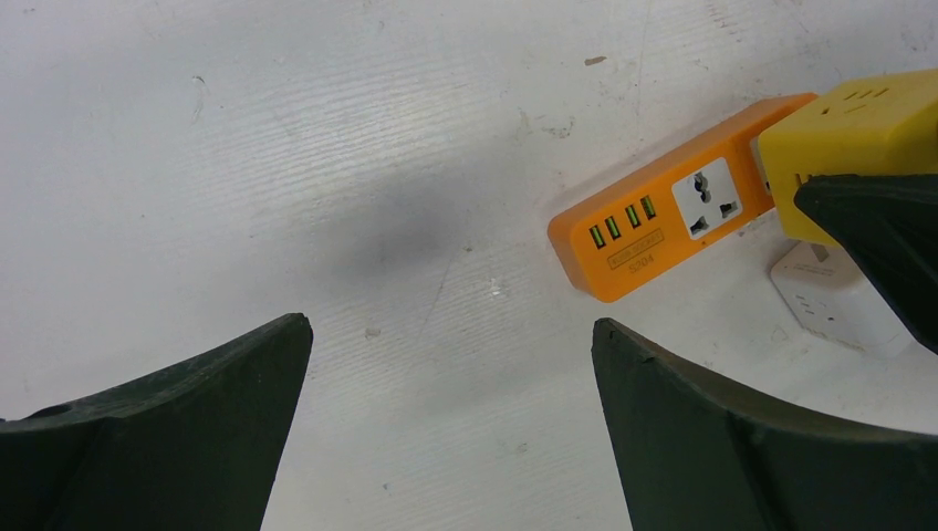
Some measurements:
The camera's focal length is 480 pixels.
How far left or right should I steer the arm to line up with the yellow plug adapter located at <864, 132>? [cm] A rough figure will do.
right 16 cm
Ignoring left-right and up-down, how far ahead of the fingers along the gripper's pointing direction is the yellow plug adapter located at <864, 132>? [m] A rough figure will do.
0.07 m
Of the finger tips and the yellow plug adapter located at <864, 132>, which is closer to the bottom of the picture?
the finger tips
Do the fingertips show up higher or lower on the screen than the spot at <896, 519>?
higher
